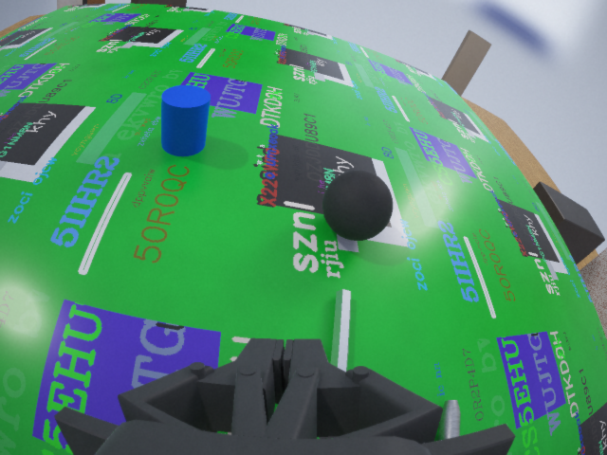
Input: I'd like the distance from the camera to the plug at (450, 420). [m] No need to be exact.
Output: 0.11
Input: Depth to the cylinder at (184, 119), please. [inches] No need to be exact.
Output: 6
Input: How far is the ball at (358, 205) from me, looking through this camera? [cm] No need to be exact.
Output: 15
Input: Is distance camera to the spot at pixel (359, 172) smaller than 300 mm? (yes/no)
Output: yes
